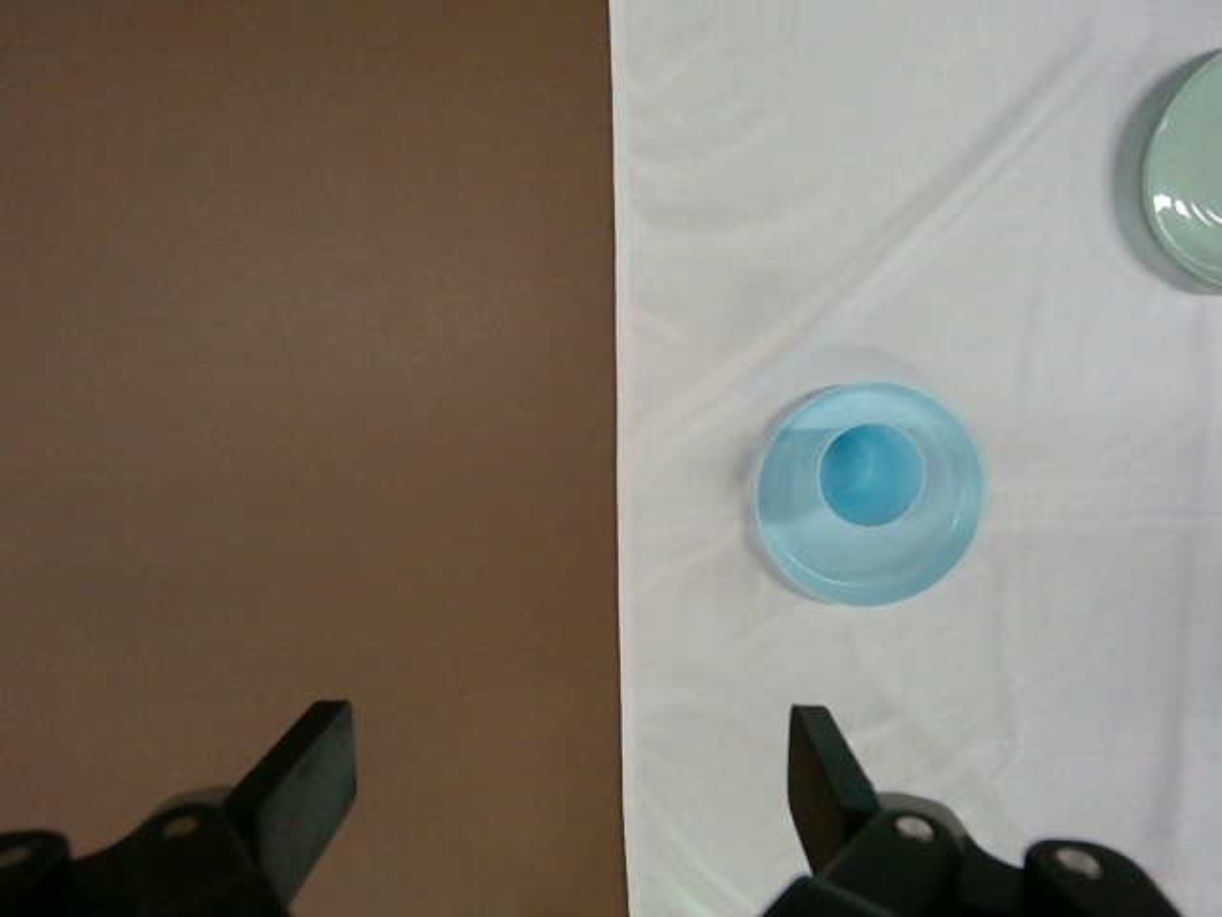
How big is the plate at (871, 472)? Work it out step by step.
Physical size: about 18.6 cm
Edge pixels: (757, 493), (982, 493)
Size in the image = 982 - 757 = 225 px
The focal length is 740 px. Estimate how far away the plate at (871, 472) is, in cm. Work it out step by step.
Distance from the camera = focal length * physical size / size in the image = 740 * 18.6 / 225 = 61.2 cm
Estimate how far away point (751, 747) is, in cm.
64.6
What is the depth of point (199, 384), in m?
0.609
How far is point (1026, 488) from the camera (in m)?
0.614
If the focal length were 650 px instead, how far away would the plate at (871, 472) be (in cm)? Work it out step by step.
Distance from the camera = focal length * physical size / size in the image = 650 * 18.6 / 225 = 53.7 cm
